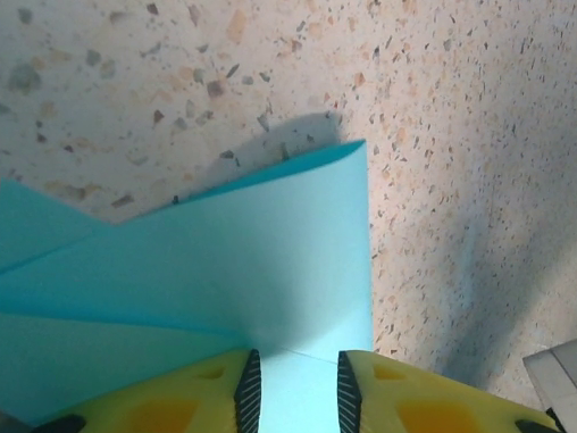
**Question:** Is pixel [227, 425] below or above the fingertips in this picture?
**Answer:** Below

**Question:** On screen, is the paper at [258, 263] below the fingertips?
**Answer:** No

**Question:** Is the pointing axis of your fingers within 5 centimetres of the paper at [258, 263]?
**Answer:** Yes

